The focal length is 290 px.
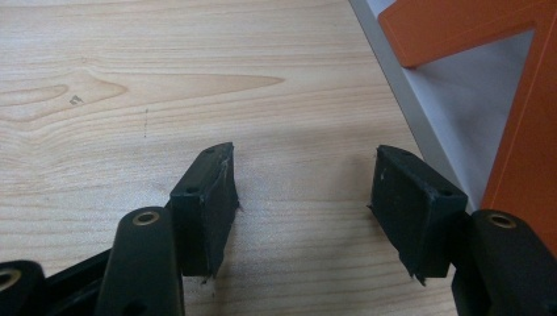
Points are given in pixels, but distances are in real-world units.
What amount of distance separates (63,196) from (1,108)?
5.4 centimetres

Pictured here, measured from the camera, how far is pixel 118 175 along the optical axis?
0.109 m

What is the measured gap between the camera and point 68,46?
0.460 feet

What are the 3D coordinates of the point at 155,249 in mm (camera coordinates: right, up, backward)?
(-24, -18, -56)

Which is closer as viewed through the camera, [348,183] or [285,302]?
[285,302]

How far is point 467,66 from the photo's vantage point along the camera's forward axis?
14.1 cm

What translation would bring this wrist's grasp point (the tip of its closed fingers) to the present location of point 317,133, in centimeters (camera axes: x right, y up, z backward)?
(0.7, 1.8, -1.2)

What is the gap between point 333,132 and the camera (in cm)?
12.7

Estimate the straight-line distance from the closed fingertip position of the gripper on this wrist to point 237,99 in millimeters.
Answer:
49

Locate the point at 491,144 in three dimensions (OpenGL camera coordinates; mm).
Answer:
(89, 6, -119)

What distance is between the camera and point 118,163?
11.2 cm

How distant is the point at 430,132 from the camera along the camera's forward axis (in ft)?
0.395

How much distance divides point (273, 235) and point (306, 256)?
14 millimetres

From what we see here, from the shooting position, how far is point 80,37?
0.144 meters

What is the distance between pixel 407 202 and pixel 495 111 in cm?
8.9

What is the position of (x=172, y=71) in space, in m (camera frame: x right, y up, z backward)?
(-0.051, 0.042, -0.137)

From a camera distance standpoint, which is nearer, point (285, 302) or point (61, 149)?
point (285, 302)

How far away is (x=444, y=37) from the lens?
108 mm

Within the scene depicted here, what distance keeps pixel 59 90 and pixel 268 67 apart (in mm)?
96

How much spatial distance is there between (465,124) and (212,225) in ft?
0.375

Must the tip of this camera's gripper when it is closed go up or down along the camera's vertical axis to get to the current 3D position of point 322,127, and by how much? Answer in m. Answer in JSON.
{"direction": "up", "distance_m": 0.021}

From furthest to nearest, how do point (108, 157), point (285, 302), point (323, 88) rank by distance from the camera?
point (323, 88), point (108, 157), point (285, 302)

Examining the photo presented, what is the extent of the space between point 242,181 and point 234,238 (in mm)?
23

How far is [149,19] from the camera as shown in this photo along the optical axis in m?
0.155

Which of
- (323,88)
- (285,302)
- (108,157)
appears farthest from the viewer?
(323,88)

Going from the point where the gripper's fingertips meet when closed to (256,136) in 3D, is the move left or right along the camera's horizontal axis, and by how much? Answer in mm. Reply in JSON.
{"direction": "left", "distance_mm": 19}
